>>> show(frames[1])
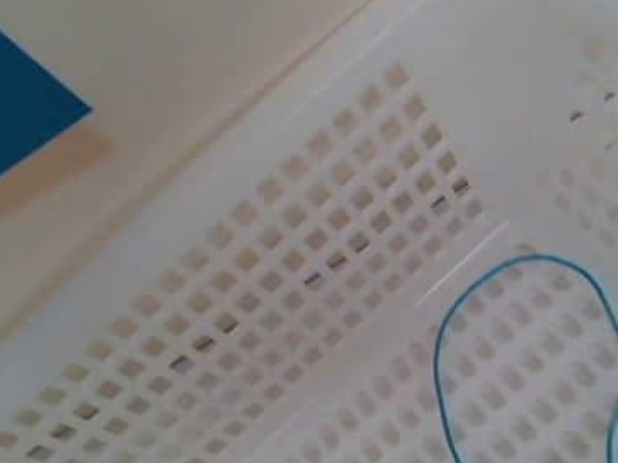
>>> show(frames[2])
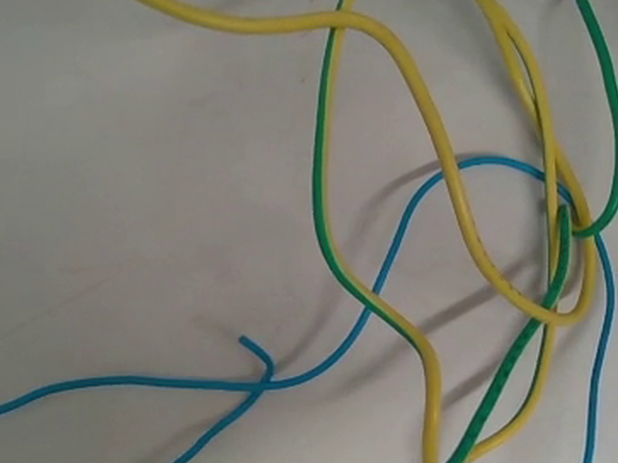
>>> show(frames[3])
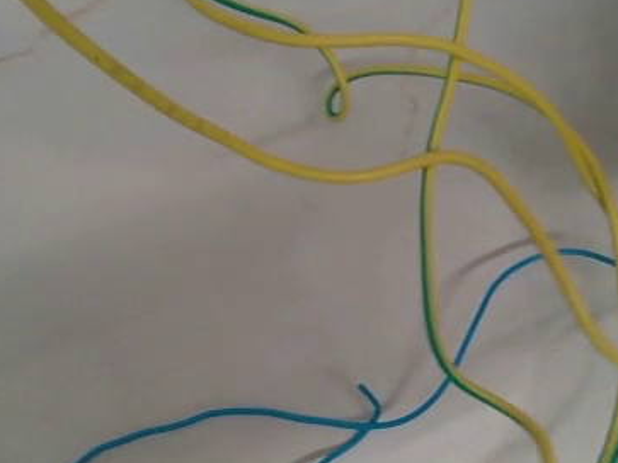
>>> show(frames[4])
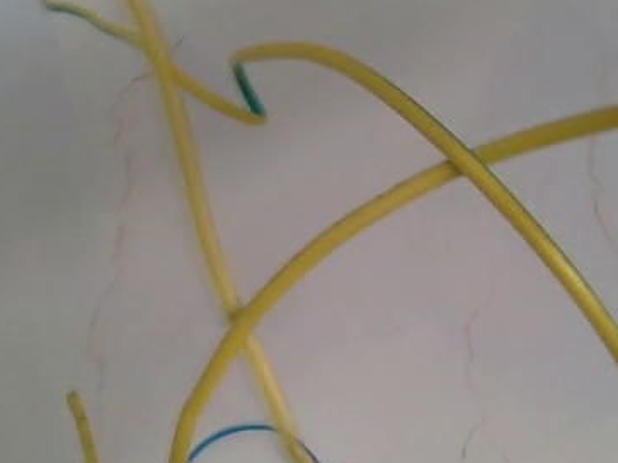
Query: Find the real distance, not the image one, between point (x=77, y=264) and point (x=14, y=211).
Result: 1.5 inches
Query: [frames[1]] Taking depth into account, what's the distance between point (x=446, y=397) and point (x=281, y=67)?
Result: 5.0 inches
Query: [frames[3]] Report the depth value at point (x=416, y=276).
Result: 8.1 inches
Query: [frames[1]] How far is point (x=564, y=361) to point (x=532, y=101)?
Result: 3.6 inches
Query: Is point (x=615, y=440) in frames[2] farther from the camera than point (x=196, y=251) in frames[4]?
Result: No
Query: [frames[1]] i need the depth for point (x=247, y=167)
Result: 7.9 inches
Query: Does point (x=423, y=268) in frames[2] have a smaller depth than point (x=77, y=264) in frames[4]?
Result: Yes
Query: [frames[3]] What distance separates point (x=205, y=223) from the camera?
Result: 8.2 inches
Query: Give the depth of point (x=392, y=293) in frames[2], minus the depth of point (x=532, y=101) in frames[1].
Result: -1.8 inches
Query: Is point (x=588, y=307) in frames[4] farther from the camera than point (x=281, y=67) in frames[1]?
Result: Yes
